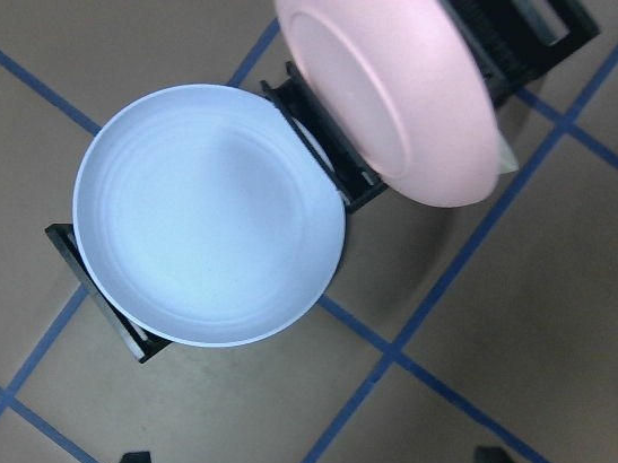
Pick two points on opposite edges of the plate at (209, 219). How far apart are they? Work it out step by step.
Physical size ≈ 18.8 cm
Edge pixels: (121, 111), (285, 326)
Apparent size = √((285 − 121)² + (326 − 111)²) = 270 px
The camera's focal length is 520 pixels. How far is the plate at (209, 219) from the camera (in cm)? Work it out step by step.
Distance from the camera = focal length × physical size / apparent size = 520 × 18.8 / 270 = 36.2 cm
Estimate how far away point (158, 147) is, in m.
0.379
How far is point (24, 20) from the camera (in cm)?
39.8
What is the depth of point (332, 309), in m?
0.398
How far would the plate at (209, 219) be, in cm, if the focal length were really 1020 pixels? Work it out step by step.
Distance from the camera = focal length × physical size / apparent size = 1020 × 18.8 / 270 = 71.0 cm
